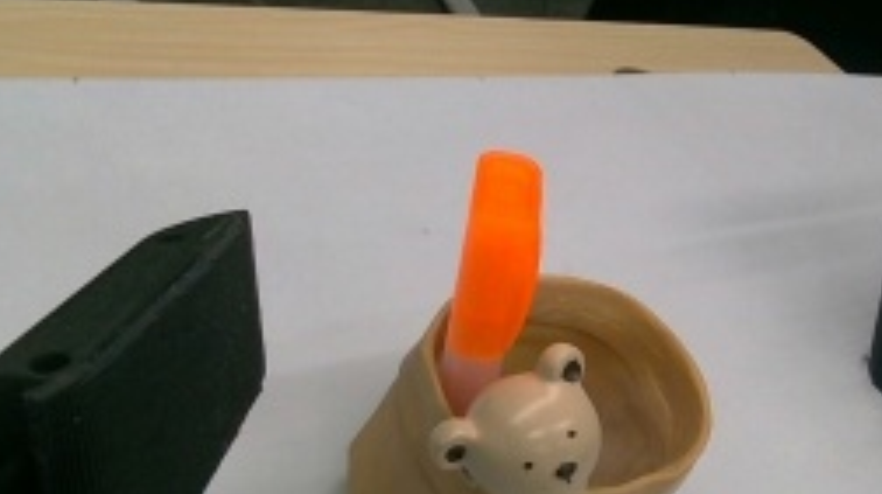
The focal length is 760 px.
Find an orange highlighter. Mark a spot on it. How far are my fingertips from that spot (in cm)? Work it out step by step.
Where the fingertips would meet: pixel (585, 258), depth ≈ 11.2 cm
Orange highlighter: pixel (505, 232), depth ≈ 14.9 cm
Forward = object depth - fingertip depth = 14.9 - 11.2 = 3.7 cm
Right of the fingertips ≈ -1.2 cm
Down from the fingertips ≈ -0.4 cm
Distance = √(forward² + right² + down²) = √(3.7² + (-1.2)² + (-0.4)²) = 3.9 cm
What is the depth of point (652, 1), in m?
1.407
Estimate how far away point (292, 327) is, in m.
0.269
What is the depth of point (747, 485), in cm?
28.4
